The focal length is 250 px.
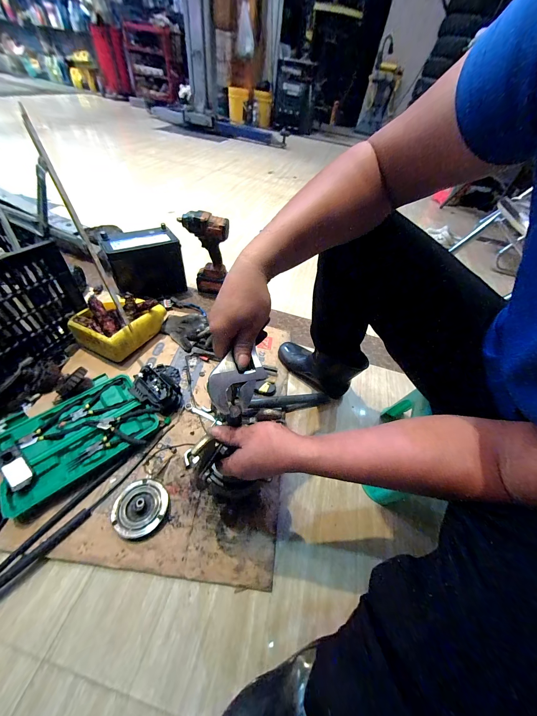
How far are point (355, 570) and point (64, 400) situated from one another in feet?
2.53

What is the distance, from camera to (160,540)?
1.593ft

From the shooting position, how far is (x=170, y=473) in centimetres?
55.9

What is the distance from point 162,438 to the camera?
1.992ft

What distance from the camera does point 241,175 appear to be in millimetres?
2225

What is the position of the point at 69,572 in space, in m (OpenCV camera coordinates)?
(-0.363, 0.390, 0.448)

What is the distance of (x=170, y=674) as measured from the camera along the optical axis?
39.3 cm

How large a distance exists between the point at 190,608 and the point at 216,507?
0.512 feet

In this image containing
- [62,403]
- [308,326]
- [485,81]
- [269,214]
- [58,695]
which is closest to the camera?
[485,81]

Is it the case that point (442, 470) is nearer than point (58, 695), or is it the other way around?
point (442, 470)

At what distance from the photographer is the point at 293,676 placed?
35.0cm

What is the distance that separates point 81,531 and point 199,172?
8.665 feet

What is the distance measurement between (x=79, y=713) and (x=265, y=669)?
10.90 inches

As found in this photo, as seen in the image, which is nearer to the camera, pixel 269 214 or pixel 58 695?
pixel 58 695

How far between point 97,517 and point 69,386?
1.088 ft

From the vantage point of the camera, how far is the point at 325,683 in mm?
249

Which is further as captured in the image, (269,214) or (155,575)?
(269,214)

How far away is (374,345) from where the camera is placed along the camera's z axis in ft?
2.96

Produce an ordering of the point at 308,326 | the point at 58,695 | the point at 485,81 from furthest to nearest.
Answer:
1. the point at 308,326
2. the point at 58,695
3. the point at 485,81

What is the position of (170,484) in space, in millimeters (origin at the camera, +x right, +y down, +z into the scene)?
(-217, 281, 547)

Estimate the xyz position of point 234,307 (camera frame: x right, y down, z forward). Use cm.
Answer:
(-3.8, -5.7, 27.8)

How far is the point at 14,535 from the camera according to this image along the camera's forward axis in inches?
18.30

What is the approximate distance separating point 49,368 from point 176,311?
0.40 m
